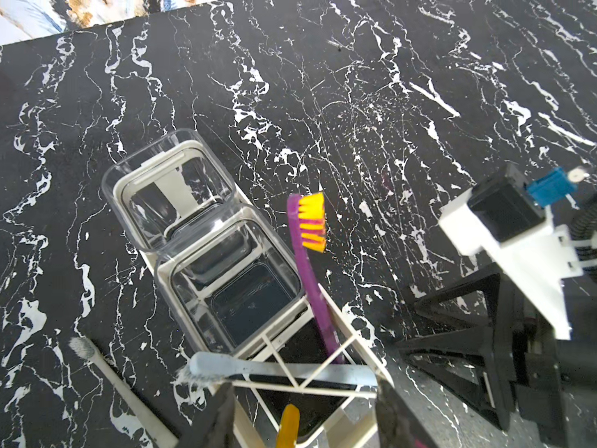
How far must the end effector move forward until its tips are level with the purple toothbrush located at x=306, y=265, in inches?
2.0
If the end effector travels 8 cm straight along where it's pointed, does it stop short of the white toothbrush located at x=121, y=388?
Yes
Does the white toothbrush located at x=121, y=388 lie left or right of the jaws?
left
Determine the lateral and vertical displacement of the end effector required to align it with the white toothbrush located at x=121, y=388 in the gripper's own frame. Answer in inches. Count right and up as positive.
(-6.3, -5.0)
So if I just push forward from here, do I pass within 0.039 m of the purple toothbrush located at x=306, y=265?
Yes
